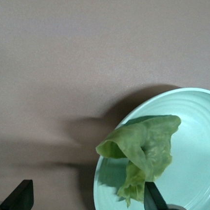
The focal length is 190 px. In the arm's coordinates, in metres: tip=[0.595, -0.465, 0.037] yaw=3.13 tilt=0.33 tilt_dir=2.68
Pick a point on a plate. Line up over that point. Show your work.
Plate: pixel (202, 161)
Where the gripper would land: (80, 170)
Gap right in the picture ≈ 0.155 m
Gap up in the picture ≈ -0.011 m, ignoring height (the point only appears above the landing spot because of the viewpoint)
Picture right, in the arm's axes = (cos(yaw), sin(yaw)) = (cos(3.13), sin(3.13)) = (-1.000, 0.012)
Picture up, in the arm's axes = (-sin(yaw), cos(yaw)) = (-0.012, -1.000)
Move = gap right * picture right + gap up * picture up = 0.155 * (-1.000, 0.012) + (-0.011) * (-0.012, -1.000) = (-0.155, 0.013) m
Goal = tip + move = (0.595, -0.465) + (-0.155, 0.013) = (0.440, -0.452) m
Distance to move = sqrt((-0.155)^2 + 0.013^2) = 0.156 m
Lined up already (within 0.02 m)? 0.156 >= 0.02, so no
